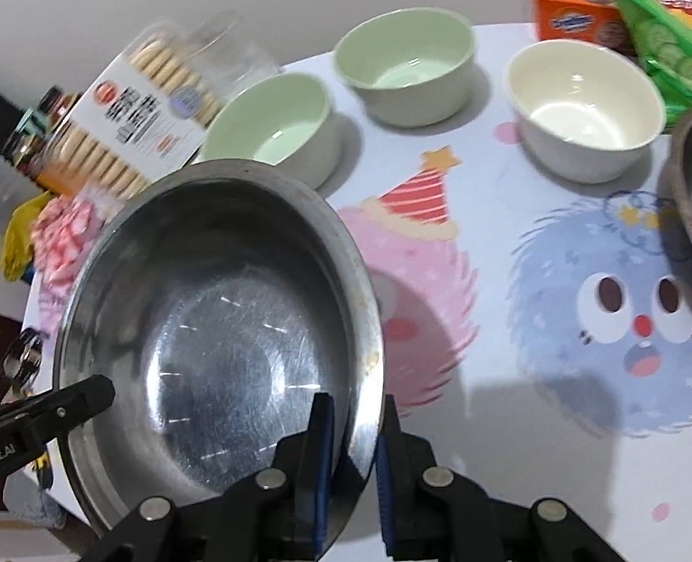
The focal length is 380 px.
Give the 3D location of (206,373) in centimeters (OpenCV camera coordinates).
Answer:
(-7.3, 4.7, 18.1)

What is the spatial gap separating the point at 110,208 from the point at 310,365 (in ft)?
1.34

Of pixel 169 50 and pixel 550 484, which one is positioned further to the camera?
pixel 169 50

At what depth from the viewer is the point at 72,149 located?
0.31m

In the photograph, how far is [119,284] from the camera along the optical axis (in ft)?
0.60

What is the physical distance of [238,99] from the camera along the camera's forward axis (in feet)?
0.99

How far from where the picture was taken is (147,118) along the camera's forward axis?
33.9cm

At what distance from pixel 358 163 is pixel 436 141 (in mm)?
67

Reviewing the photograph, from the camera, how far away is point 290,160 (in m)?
0.25

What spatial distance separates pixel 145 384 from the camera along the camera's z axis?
0.618ft

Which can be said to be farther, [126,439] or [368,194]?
[368,194]

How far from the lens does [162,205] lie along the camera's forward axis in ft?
0.54

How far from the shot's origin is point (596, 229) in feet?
0.70

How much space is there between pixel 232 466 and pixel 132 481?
6.1cm

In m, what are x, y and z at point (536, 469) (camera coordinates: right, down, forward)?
(0.112, 0.109, 0.179)

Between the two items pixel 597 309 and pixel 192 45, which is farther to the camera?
pixel 192 45

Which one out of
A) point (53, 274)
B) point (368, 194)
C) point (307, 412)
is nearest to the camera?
point (307, 412)

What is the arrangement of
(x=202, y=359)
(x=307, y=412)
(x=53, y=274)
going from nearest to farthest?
(x=307, y=412) < (x=202, y=359) < (x=53, y=274)

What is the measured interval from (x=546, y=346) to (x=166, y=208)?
225mm

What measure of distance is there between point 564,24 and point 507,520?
39.5cm

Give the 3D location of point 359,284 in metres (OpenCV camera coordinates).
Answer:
(0.004, 0.001, 0.113)

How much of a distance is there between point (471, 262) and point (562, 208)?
0.259 ft

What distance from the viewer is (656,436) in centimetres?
15.4
